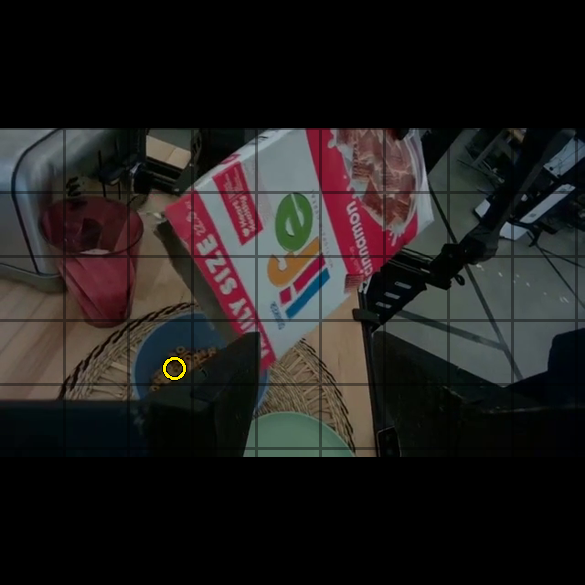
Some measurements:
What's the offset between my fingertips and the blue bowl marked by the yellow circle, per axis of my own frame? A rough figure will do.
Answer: 6 inches left / 6 inches down / 9 inches forward
